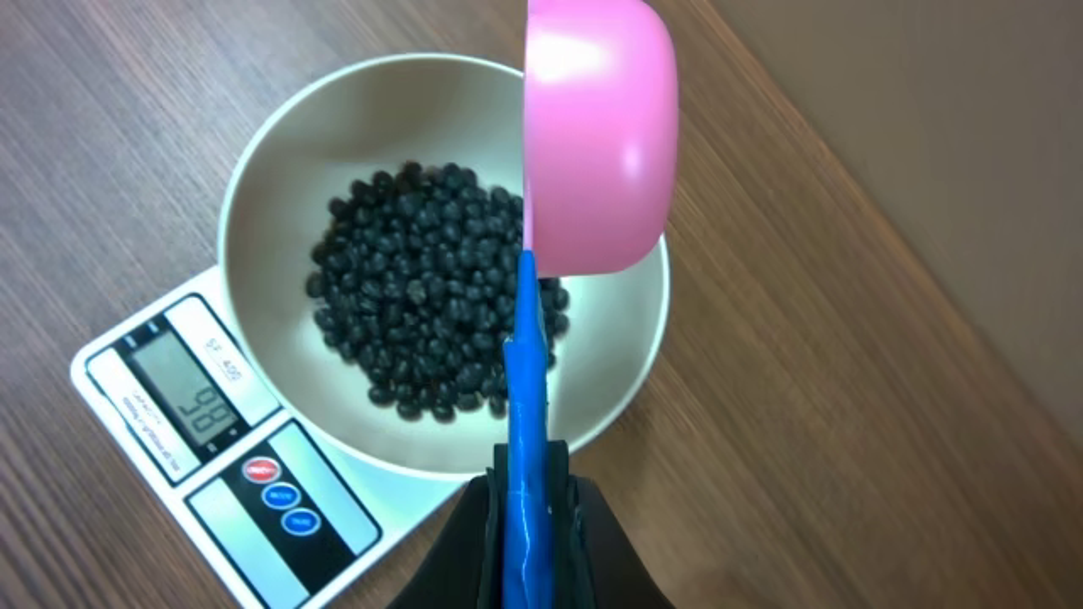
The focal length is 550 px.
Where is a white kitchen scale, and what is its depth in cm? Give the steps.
Position in the image: (291, 513)
Edge pixels: (146, 309), (368, 566)
Size in the image = √((368 − 146)² + (566 − 309)²) = 340 px
Actual size ≈ 15.2 cm
Depth = focal length × actual size ÷ size in the image = 550 × 15.2 ÷ 340 = 24.6 cm
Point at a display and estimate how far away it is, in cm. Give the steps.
Position in the image: (197, 405)
Edge pixels: (148, 343), (217, 433)
Size in the image = √((217 − 148)² + (433 − 343)²) = 113 px
Actual size ≈ 5.0 cm
Depth = focal length × actual size ÷ size in the image = 550 × 5.0 ÷ 113 = 24.3 cm
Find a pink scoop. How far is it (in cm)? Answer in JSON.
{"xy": [599, 129], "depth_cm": 11.9}
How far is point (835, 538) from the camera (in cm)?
33.5
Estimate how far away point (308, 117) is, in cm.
20.7
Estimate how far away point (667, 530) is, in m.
0.306
